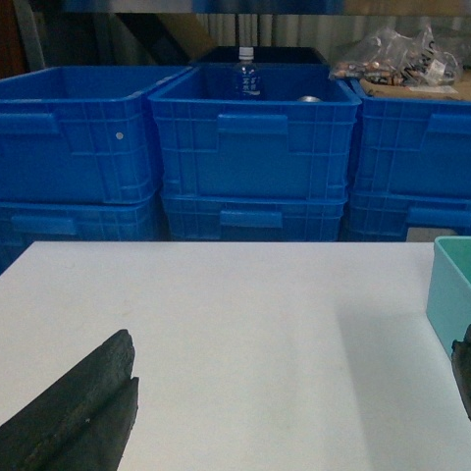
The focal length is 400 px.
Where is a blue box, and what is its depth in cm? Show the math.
Position in the image: (276, 147)
Opposite edges: (159, 131), (350, 133)
Span in the image = √((350 − 159)² + (133 − 131)²) = 191 px
Real span ≈ 29.1 cm
Distance = focal length × real span ÷ span in the image = 400 × 29.1 ÷ 191 = 60.9 cm
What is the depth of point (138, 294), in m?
0.52
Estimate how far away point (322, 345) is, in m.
0.44
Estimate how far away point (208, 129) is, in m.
0.60
